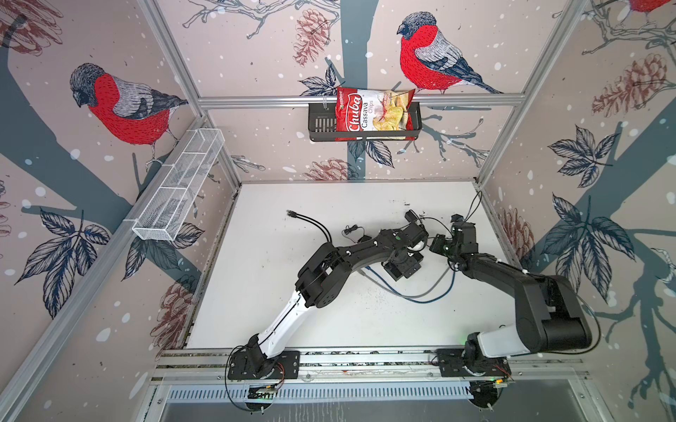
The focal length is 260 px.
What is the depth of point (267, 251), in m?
1.001
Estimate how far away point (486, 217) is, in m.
1.117
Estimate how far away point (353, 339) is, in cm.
79.7
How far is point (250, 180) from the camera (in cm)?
128.6
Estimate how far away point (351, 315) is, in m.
0.845
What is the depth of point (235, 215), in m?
1.136
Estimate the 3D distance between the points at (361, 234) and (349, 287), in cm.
22.0
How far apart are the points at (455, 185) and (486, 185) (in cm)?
16.8
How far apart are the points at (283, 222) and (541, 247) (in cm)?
97.6
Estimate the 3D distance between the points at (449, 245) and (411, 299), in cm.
22.8
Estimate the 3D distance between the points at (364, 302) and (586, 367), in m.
0.657
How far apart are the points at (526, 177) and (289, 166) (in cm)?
98.8
